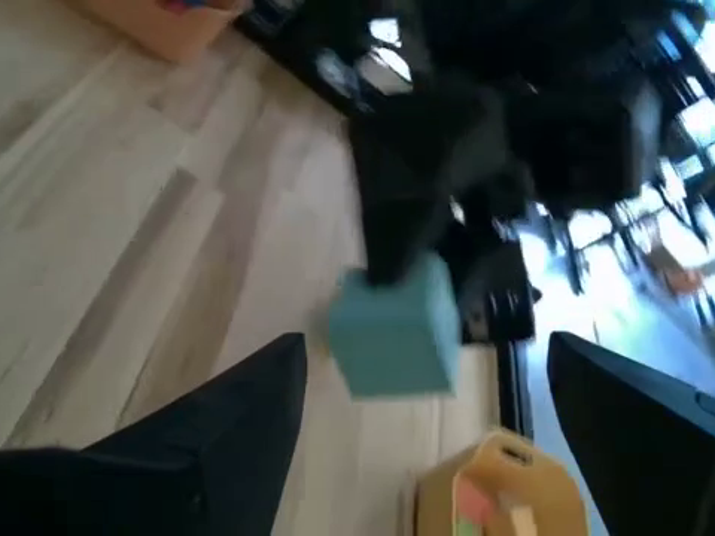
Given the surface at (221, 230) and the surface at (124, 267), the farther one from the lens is the surface at (221, 230).
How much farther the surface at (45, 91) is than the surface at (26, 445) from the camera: 97 millimetres.
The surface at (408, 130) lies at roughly 166 millimetres from the camera.
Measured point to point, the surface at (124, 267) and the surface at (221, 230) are 85 millimetres apart.
